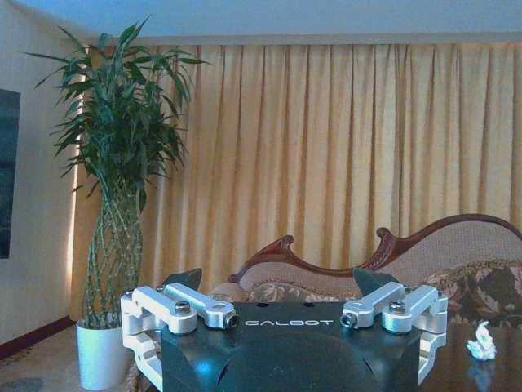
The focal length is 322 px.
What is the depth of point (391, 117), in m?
2.350
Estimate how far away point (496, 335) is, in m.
0.636
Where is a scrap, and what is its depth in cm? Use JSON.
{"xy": [481, 343], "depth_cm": 53.3}
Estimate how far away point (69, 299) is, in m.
2.585
